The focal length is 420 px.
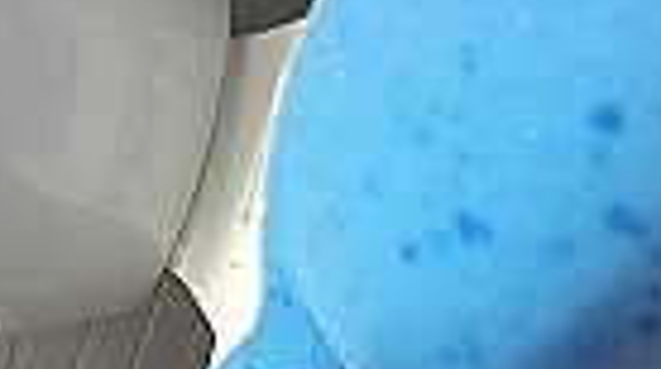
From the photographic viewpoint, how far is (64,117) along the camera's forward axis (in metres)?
0.272

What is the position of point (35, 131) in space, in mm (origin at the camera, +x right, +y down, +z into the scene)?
(-192, -34, 265)

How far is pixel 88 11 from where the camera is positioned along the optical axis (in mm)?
263

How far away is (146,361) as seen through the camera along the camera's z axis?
644 mm

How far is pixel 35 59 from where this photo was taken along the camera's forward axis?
0.825ft

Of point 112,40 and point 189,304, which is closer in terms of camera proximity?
point 112,40

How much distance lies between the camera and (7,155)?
26.0 cm

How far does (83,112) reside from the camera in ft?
0.911

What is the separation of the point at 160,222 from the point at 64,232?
0.068 metres

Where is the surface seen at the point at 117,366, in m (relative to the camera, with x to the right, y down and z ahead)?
(-0.324, 0.277, 0.616)

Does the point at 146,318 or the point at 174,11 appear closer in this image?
the point at 174,11

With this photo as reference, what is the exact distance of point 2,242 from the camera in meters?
0.277

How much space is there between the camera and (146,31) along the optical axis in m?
0.287

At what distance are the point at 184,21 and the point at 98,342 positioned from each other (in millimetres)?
498

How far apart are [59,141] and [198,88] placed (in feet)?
0.335

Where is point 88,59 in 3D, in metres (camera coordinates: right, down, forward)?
(-0.159, -0.082, 0.270)

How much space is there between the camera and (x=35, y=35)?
247 millimetres

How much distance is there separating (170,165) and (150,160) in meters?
0.015

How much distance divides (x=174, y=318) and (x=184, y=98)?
45.3 centimetres

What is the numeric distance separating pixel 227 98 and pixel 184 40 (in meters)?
0.054

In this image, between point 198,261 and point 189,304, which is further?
point 189,304
